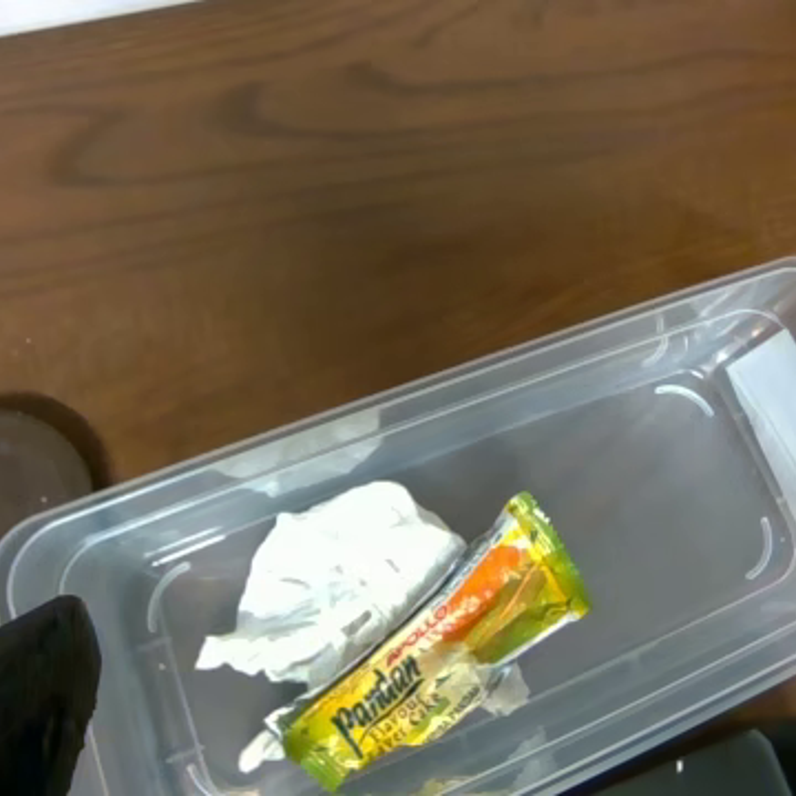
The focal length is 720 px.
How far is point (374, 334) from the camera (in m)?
0.355
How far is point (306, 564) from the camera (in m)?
0.295
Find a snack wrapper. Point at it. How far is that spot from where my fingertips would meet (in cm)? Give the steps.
Where the fingertips would meet: at (434, 658), depth ~ 9.5 cm
Snack wrapper: at (509, 598), depth ~ 28.1 cm
Forward = object depth - fingertip depth = 28.1 - 9.5 = 18.6 cm
Right of the fingertips ~ 2.9 cm
Down from the fingertips ~ 4.5 cm
Total distance = sqrt(forward**2 + right**2 + down**2) = sqrt(18.6**2 + 2.9**2 + 4.5**2) = 19.4 cm
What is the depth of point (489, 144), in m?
0.395
